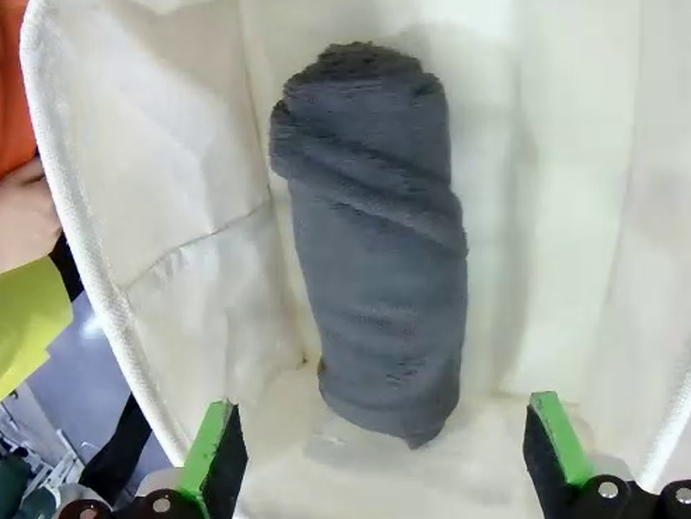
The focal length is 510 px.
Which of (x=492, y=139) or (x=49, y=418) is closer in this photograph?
(x=492, y=139)

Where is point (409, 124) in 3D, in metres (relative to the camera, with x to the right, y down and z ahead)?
(0.023, -0.050, 0.182)

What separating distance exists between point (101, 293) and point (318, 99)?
117 millimetres

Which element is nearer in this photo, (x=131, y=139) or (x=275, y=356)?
(x=131, y=139)

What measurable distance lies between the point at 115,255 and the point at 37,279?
1.47 m

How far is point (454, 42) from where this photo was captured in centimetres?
21.5

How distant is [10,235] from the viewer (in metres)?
0.42

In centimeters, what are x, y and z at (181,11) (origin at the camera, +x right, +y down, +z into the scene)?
(-7.5, -11.1, 20.3)

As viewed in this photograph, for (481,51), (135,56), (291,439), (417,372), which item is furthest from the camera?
(291,439)

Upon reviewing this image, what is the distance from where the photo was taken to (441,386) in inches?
10.04

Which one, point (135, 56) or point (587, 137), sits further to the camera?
point (587, 137)

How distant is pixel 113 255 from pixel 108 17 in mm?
95

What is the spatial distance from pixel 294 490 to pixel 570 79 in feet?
0.85

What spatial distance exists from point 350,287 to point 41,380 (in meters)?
2.98

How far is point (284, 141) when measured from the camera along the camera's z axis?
0.20 m

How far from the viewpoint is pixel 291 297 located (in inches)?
13.00

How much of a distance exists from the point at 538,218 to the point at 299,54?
148 millimetres

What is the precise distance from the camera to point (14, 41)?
1.166 ft

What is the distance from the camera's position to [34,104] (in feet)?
0.50

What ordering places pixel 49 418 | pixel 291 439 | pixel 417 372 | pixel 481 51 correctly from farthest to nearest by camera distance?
pixel 49 418
pixel 291 439
pixel 417 372
pixel 481 51

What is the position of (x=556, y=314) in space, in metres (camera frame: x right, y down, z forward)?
(0.119, 0.031, 0.269)

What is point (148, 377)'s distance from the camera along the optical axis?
22.4 cm

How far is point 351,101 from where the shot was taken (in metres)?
0.18
